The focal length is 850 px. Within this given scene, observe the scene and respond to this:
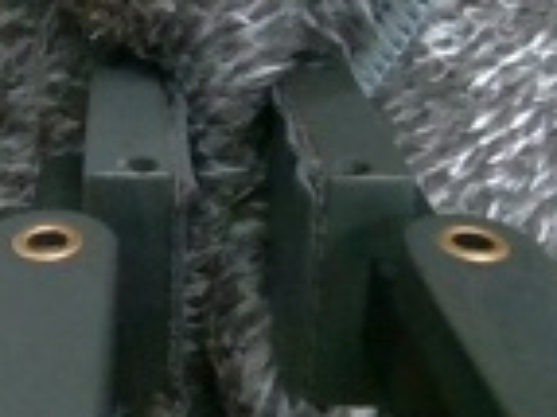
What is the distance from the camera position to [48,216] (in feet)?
0.256

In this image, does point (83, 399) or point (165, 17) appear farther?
point (165, 17)

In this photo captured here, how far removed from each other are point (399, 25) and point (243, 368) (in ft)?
0.157

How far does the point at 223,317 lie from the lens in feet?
0.343

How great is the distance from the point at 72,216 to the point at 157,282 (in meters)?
0.013

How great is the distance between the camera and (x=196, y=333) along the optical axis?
105 mm

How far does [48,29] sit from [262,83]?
33 millimetres

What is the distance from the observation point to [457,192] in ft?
0.402

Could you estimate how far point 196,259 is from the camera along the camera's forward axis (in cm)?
10.5

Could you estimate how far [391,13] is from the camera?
0.364 ft

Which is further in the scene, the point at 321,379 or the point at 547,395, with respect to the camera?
the point at 321,379

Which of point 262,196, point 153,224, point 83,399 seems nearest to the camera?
point 83,399

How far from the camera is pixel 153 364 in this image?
0.089 metres

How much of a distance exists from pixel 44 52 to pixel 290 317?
0.050 m

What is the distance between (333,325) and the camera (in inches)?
3.46

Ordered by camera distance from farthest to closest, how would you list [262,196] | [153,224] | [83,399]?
[262,196] > [153,224] > [83,399]

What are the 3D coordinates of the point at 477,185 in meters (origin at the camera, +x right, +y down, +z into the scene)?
(0.027, -0.004, 0.123)

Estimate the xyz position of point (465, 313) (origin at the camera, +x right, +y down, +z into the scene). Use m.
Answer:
(0.014, 0.008, 0.071)

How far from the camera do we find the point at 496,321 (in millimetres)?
70

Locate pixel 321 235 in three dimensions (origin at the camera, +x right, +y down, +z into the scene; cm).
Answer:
(0.4, 0.3, 8.5)

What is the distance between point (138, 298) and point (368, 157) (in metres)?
0.027

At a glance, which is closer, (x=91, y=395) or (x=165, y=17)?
(x=91, y=395)
